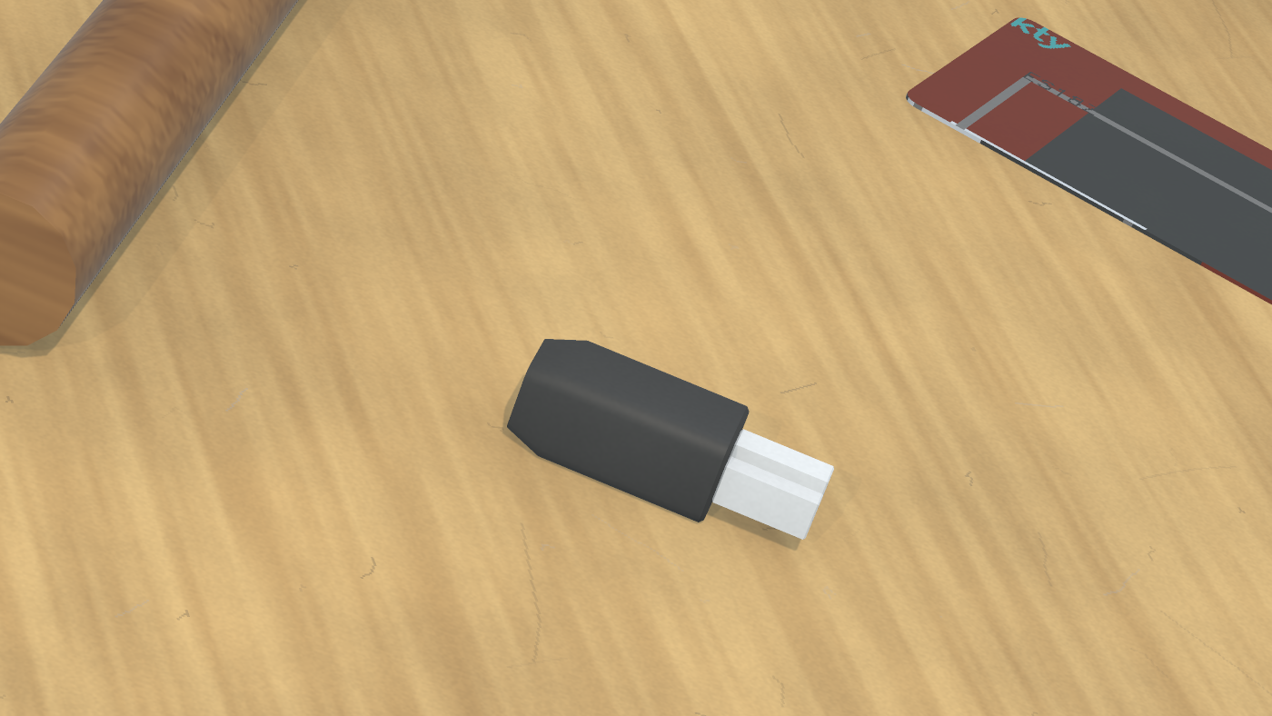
the plug at 660,438 range from camera (centimetres)	65.0
depth at point 619,397 (centimetres)	65.0
distance camera to point 723,641 (centimetres)	63.3
dist point 723,641 to the plug at 660,438 (centimetres)	3.4
depth reading for point 697,383 (centimetres)	68.9
